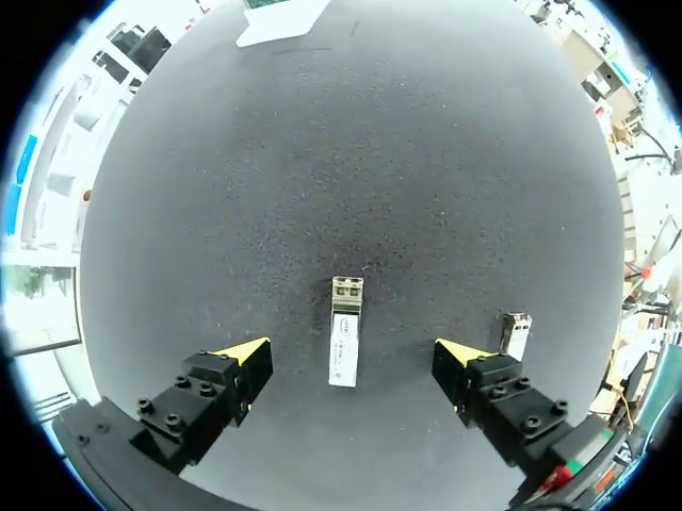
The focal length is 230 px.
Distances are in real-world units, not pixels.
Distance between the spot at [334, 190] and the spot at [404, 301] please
6.8 cm

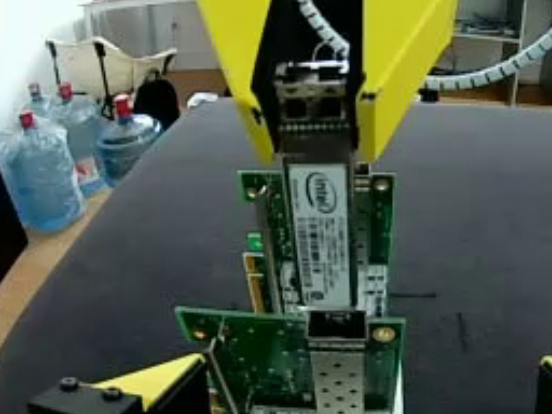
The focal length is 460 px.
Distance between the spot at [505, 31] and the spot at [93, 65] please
223.8 cm

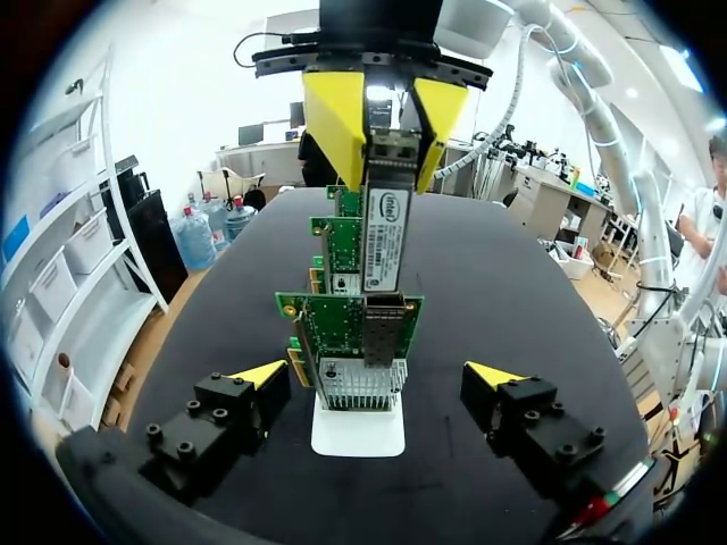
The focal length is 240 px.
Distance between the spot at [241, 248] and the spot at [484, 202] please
67.6 cm

